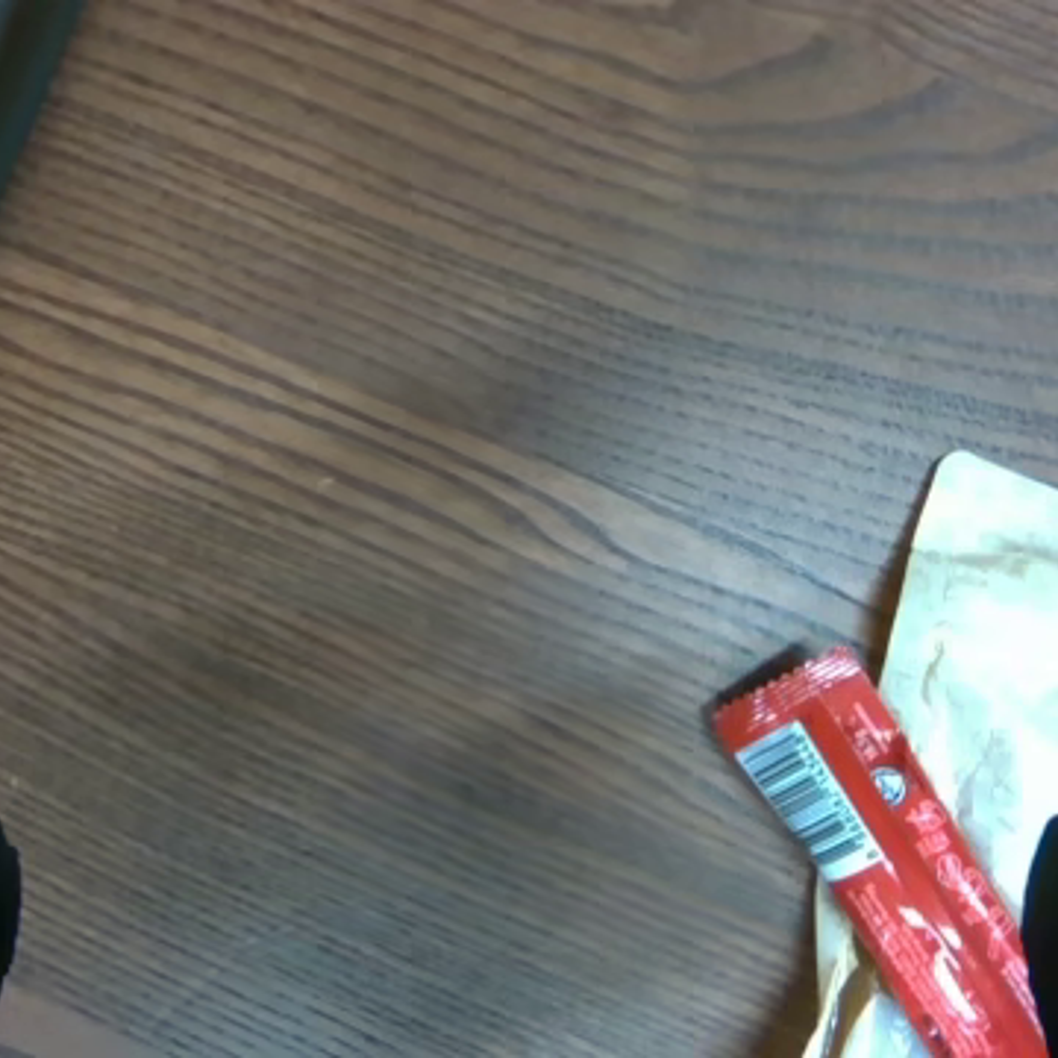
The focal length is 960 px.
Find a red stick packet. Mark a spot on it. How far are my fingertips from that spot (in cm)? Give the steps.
Where the fingertips would meet: pixel (499, 870), depth ≈ 9.5 cm
Red stick packet: pixel (809, 733), depth ≈ 20.6 cm
Ahead = object depth − fingertip depth = 20.6 − 9.5 = 11.1 cm
Right of the fingertips ≈ 6.6 cm
Down from the fingertips ≈ 1.0 cm
Distance = √(ahead² + right² + down²) = √(11.1² + 6.6² + 1.0²) = 13.0 cm
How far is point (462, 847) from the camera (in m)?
0.220
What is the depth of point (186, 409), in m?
0.228
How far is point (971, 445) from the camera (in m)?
0.222
